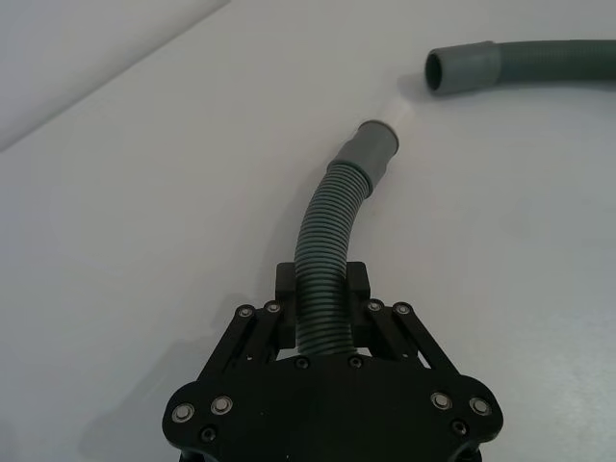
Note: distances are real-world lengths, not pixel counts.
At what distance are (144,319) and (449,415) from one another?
5.92 inches

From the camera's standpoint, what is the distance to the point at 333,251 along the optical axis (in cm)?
16.9

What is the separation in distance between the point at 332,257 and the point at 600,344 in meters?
0.133

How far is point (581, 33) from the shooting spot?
12.62 inches

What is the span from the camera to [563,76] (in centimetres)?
26.4

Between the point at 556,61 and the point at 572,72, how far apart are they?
18 millimetres

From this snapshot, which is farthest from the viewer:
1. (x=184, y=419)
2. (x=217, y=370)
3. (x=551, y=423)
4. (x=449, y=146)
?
(x=449, y=146)

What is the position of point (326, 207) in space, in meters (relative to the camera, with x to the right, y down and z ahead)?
(0.009, -0.012, 0.178)

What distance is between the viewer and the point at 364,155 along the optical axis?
19.2cm

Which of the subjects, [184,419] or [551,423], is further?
[551,423]

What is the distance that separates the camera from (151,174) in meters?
0.230

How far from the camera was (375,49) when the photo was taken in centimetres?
28.2

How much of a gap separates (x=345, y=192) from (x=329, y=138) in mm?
67

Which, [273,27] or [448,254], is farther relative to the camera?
[273,27]

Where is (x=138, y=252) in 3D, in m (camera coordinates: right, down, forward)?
(-0.092, 0.011, 0.205)

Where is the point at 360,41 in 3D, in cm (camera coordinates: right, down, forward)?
(4.1, -14.5, 28.7)

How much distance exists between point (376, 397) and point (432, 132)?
187mm

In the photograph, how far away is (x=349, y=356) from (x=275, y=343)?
0.124 ft

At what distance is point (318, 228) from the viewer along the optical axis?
173 mm

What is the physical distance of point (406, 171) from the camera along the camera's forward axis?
0.220 meters

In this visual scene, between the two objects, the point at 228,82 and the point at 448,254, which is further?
the point at 228,82

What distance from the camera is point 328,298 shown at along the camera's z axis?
0.159m

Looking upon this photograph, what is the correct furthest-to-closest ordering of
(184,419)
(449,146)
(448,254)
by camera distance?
1. (449,146)
2. (448,254)
3. (184,419)
